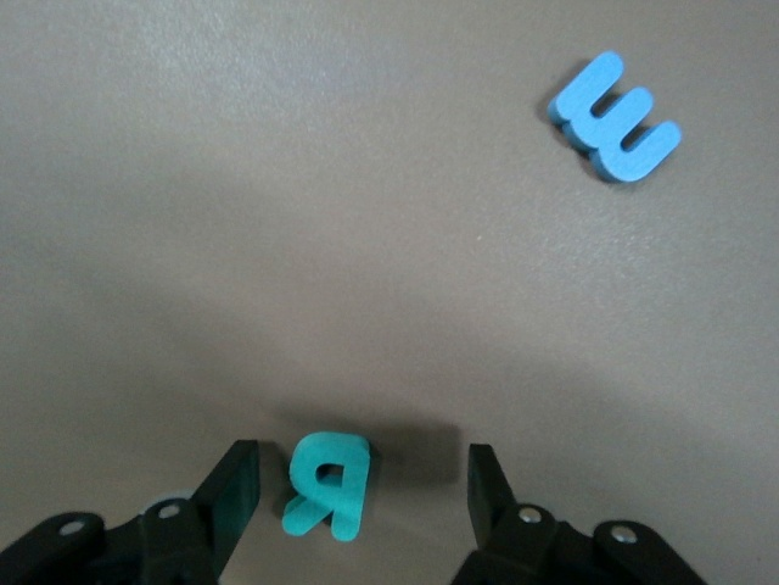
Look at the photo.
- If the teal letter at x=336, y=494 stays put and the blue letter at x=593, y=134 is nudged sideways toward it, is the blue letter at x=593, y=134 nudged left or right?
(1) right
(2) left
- (2)
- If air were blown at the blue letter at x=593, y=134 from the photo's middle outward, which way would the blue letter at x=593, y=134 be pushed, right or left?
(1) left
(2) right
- (2)
